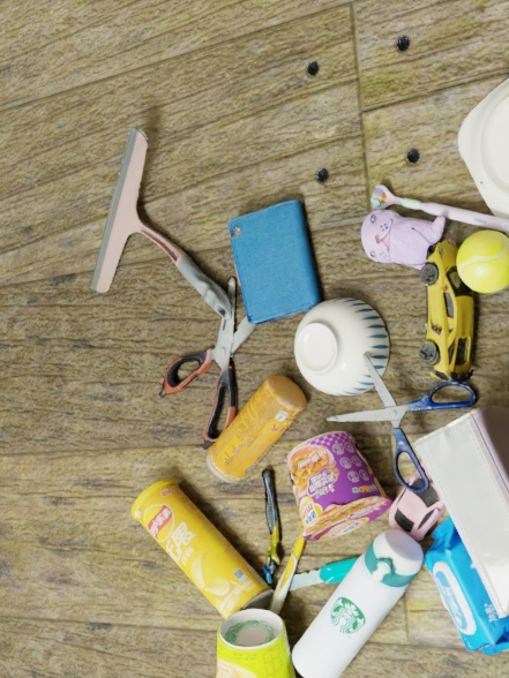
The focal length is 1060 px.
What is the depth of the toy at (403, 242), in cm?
118.6
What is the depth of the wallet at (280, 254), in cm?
128.2
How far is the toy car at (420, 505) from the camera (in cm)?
120.1
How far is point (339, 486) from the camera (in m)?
1.178
